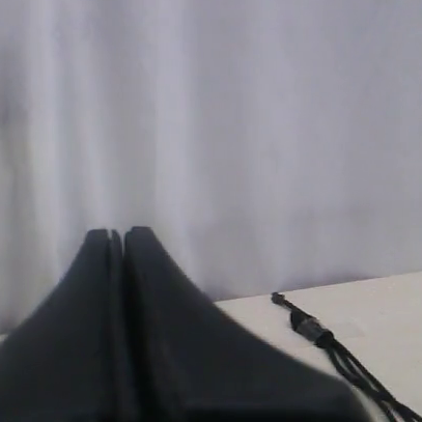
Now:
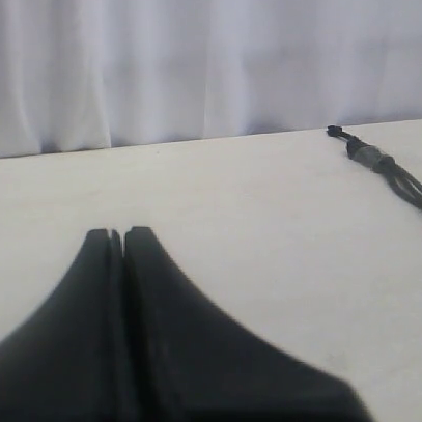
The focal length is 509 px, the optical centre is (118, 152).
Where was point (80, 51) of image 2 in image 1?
[37, 235]
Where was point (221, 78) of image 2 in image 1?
[170, 251]
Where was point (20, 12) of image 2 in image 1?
out of view
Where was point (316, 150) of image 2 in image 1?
[262, 320]
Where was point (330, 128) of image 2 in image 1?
[273, 294]
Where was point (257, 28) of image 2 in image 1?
[199, 206]
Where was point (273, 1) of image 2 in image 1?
[210, 183]
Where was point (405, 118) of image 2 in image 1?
[339, 280]
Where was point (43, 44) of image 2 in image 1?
[2, 230]
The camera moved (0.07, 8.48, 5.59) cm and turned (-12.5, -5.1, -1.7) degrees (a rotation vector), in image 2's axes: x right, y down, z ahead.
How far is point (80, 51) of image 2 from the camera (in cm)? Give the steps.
Match in image 1: (37, 235)
Lens distortion: small
Without the rotation = (37, 235) rotated by (12.5, 5.1, 1.7) degrees = (83, 121)
Parallax in y = 121 − 51 = 70 px
Pixels from centre = 121 − 152 = -31 px
Depth = (focal length × move down − pixels from centre × move ahead) / parallax = (509 × 8.48 − (-31) × 5.59) / 70 = (4316.32 − (-173.29)) / 70 = 4489.61 / 70 = 64.1 cm
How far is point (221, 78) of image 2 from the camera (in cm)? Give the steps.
Match in image 1: (170, 251)
Lens distortion: small
Without the rotation = (170, 251) rotated by (12.5, 5.1, 1.7) degrees = (214, 141)
Parallax in y = 141 − 78 = 63 px
Pixels from centre = 141 − 152 = -11 px
Depth = (focal length × move down − pixels from centre × move ahead) / parallax = (509 × 8.48 − (-11) × 5.59) / 63 = (4316.32 − (-61.49)) / 63 = 4377.81 / 63 = 69.5 cm
